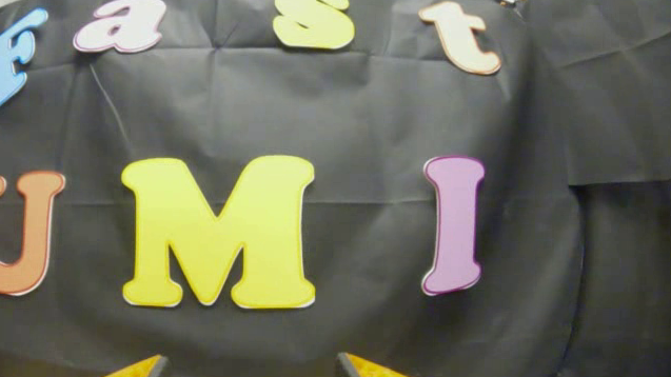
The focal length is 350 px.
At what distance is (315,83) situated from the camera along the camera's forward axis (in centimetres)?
65.4

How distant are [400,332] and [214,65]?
69.6cm

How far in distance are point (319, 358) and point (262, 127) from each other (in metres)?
0.490

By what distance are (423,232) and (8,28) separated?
1.144 m

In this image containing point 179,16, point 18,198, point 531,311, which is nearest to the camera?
point 18,198

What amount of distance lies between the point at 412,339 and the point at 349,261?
240mm

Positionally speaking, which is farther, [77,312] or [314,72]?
[314,72]

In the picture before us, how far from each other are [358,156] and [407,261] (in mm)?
240

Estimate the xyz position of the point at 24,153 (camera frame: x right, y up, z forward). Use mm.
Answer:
(-585, 103, 445)

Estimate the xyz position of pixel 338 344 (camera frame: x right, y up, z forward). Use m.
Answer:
(0.019, -0.318, 0.556)

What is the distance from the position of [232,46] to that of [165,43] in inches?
5.46

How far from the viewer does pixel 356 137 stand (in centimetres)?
64.7

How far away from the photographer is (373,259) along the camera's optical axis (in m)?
0.601

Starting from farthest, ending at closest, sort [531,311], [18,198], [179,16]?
[531,311]
[179,16]
[18,198]

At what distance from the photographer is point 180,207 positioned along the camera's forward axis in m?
0.521

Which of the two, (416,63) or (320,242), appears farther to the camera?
(416,63)

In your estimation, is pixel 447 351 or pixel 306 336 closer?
pixel 306 336

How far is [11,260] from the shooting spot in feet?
1.332

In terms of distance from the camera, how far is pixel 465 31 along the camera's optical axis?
82.9 cm

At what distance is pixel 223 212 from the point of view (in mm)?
540

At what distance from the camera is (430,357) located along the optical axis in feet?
2.062

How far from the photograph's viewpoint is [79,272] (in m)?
0.451

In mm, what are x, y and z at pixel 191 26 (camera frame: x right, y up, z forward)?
(-280, 409, 606)
